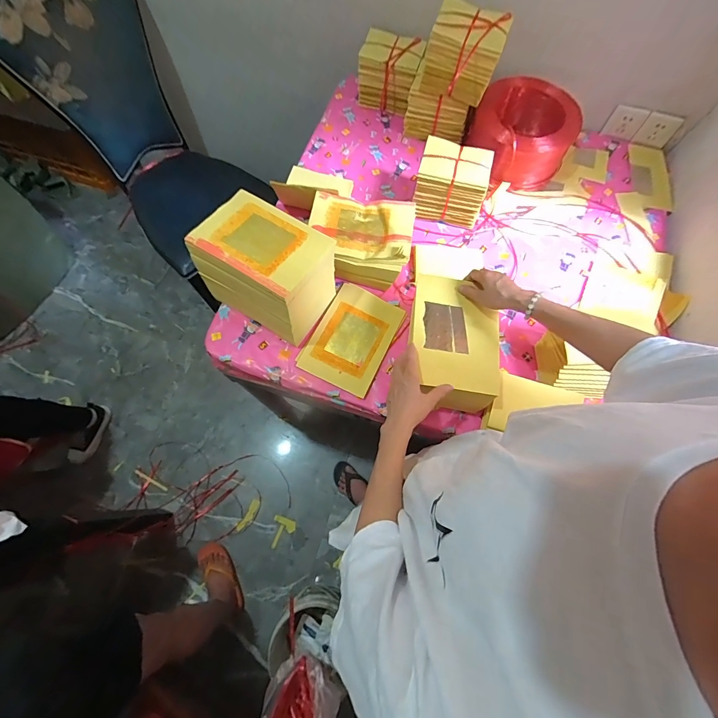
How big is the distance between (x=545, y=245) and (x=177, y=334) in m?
1.45

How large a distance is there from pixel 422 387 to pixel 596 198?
0.76 metres

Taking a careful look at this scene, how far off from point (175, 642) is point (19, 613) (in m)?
0.71

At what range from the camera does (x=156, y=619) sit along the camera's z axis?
2.737 feet

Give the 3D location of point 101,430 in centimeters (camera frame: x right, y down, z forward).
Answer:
(-98.5, 27.3, 134.0)

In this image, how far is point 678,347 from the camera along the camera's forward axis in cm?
42.4

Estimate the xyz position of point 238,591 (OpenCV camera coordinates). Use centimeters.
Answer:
(-41.8, 80.8, 121.7)

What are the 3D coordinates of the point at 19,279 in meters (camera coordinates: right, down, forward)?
(-1.428, -0.333, 1.474)

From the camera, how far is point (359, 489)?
1.31 metres

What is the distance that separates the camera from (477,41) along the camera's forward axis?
743 millimetres

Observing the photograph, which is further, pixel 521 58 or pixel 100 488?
pixel 100 488

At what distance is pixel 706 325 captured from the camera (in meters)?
0.73

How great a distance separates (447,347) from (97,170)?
2.01 meters

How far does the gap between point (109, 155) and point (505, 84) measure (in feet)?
4.20

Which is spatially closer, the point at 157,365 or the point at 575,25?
the point at 575,25

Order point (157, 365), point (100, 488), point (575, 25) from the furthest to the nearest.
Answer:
point (157, 365)
point (100, 488)
point (575, 25)

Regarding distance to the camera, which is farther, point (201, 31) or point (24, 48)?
point (201, 31)

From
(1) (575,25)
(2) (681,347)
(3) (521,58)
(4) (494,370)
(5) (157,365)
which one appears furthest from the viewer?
(5) (157,365)

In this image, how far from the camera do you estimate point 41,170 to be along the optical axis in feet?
5.66

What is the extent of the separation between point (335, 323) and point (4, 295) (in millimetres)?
1564

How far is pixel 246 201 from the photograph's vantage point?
27.04 inches

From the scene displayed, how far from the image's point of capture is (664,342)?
443 millimetres

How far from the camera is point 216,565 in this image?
123.2 cm
